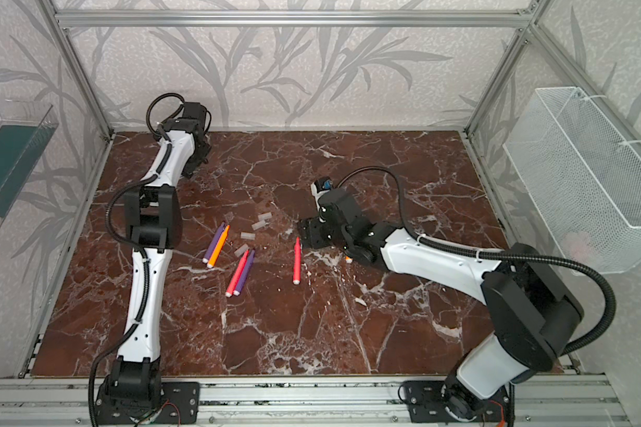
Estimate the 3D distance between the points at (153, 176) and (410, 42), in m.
0.77
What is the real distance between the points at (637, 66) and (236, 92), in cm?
91.9
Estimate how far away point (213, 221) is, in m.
1.02
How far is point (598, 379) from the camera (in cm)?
79.1
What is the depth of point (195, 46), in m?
1.05
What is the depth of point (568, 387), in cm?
78.2
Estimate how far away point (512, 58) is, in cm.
104.4
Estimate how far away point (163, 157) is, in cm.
77.8
